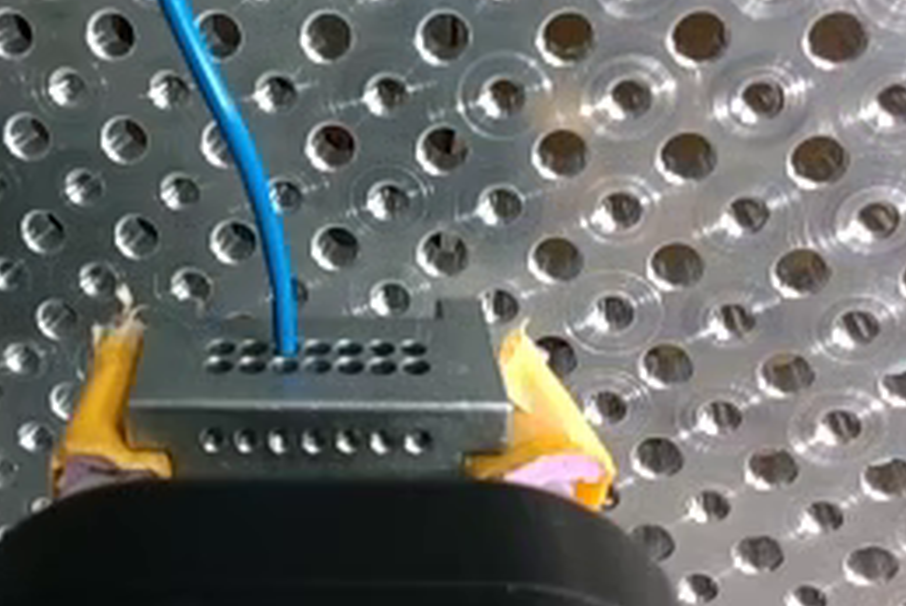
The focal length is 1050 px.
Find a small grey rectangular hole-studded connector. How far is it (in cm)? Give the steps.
Pixel: (383, 404)
Edges: (134, 390), (501, 390)
Size in the image = 501 − 134 = 367 px
Actual size ≈ 4.0 cm
Distance from the camera = focal length × actual size ÷ size in the image = 1050 × 4.0 ÷ 367 = 11.4 cm
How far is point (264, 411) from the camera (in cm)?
11.3
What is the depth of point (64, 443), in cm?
11.7
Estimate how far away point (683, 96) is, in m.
0.172
